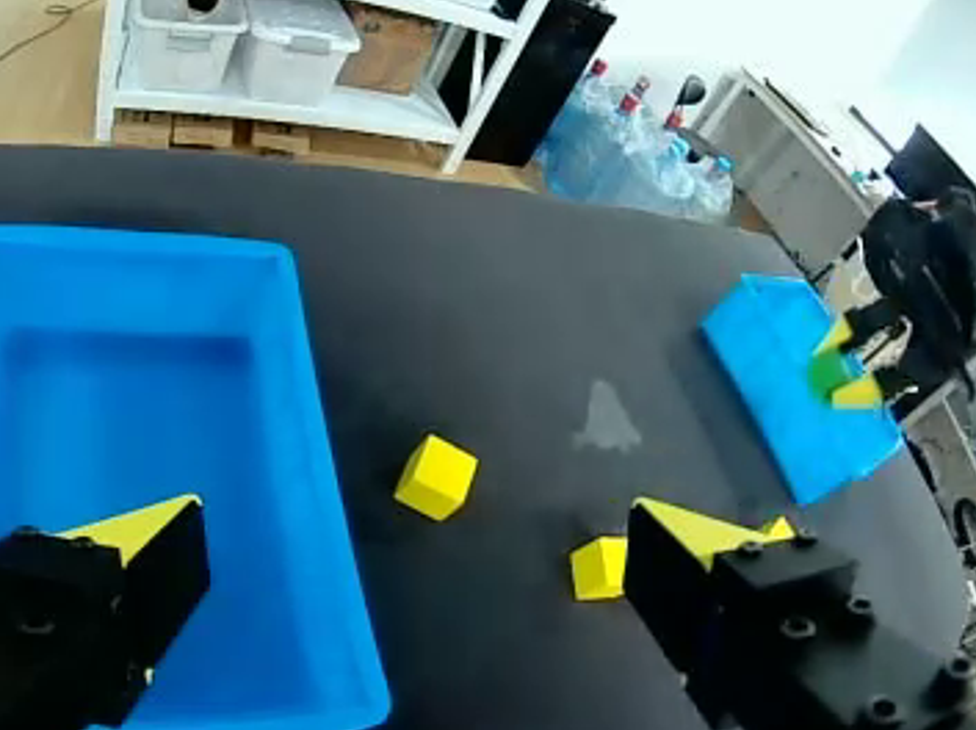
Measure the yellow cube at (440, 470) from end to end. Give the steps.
True span ≈ 4.0 cm
Opposite edges: (420, 512), (453, 445)
Span in the image = √((453 − 420)² + (512 − 445)²) = 75 px
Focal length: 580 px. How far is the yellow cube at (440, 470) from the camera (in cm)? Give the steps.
Depth = focal length × true span ÷ span in the image = 580 × 4.0 ÷ 75 = 30.9 cm
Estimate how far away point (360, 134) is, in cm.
185.5
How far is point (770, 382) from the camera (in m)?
0.463
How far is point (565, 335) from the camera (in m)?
0.448
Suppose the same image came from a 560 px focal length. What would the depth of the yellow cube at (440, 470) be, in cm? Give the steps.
Depth = focal length × true span ÷ span in the image = 560 × 4.0 ÷ 75 = 29.9 cm
